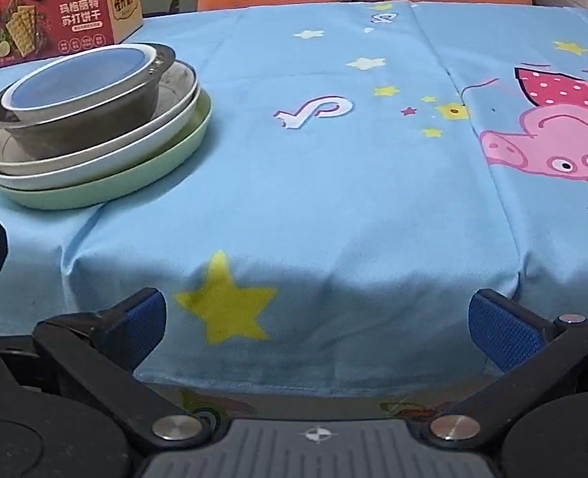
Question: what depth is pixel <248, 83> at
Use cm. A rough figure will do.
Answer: About 41 cm

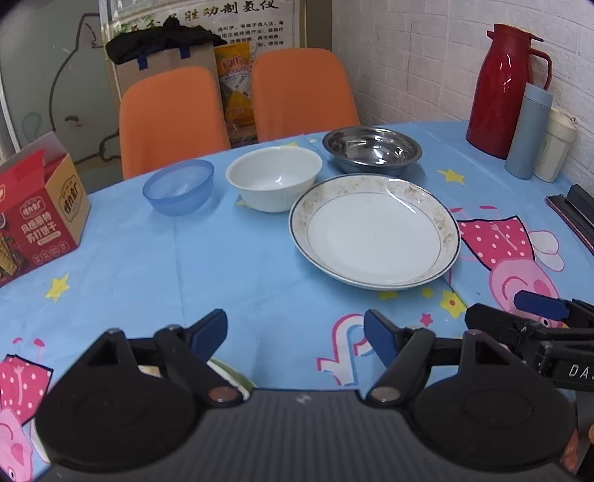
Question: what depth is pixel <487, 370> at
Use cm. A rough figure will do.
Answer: About 6 cm

